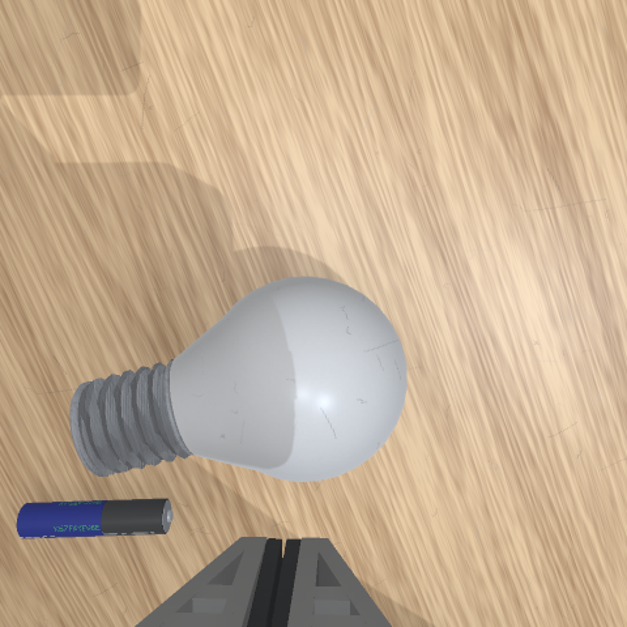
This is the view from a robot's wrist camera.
Seen from my wrist camera, is the bulb above or below my line, and how far, in meters? Answer: Up 0.019 m
Question for the scene: gripper goes 0.05 m ahead in its facing direction — is the battery still beyond it? Answer: Yes
up or down, end-effector frame, gripper line to the spot at pixel (235, 336), how far
[meters] Answer: Up 0.030 m
camera image wise should i go up or down to be aiming at the spot at pixel (328, 321) Answer: Up
